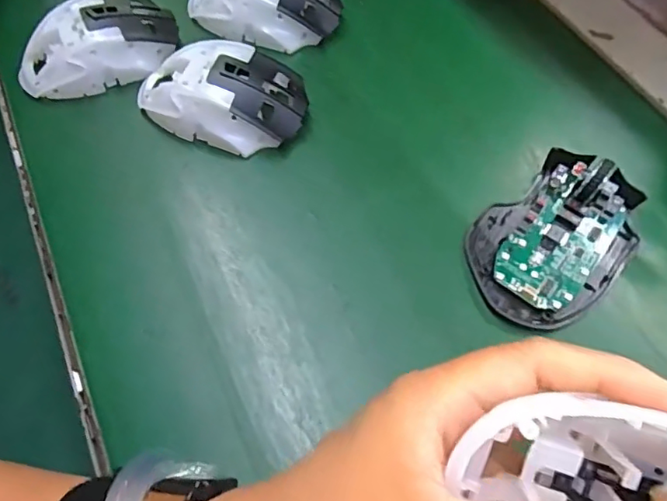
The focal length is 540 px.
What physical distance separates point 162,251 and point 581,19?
0.34 m

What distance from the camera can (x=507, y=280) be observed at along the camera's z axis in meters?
0.31

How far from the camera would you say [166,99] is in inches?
13.25

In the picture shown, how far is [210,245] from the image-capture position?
0.32 meters

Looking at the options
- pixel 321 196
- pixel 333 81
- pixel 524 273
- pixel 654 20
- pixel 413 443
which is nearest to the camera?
pixel 413 443

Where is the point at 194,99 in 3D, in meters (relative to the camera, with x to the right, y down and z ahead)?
(-0.086, -0.093, 0.323)

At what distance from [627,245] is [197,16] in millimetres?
322

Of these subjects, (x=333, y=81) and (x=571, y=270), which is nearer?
(x=571, y=270)

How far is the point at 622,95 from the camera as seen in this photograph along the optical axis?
1.267ft

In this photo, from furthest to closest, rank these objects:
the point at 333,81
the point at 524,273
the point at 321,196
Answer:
1. the point at 333,81
2. the point at 321,196
3. the point at 524,273

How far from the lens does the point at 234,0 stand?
0.37 m

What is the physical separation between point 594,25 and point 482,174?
0.16m

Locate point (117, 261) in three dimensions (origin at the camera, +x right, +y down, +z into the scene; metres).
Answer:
(-0.128, 0.006, 0.309)

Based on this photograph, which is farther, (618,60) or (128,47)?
(618,60)

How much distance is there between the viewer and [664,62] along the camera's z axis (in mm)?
395

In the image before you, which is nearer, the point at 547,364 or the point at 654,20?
the point at 547,364

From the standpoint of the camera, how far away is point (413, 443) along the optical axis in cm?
16.3

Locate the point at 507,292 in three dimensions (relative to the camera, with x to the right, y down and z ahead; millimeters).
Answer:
(91, 22, 304)

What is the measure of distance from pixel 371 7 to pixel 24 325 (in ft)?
1.07

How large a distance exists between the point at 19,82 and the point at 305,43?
0.20 metres

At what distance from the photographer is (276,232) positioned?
325mm

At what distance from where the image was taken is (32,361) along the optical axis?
0.915ft

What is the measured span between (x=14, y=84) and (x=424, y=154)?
11.37 inches
